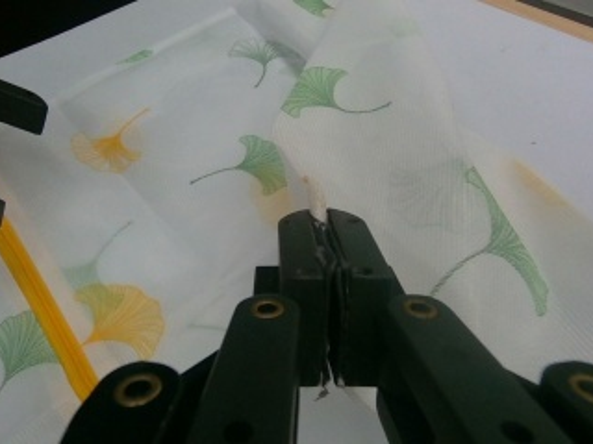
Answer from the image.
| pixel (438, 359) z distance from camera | 0.060 metres |
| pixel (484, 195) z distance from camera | 0.232 metres |
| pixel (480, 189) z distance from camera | 0.234 metres |
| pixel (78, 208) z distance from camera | 0.233 metres |
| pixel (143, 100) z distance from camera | 0.287 metres |
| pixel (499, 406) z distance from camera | 0.051 metres |
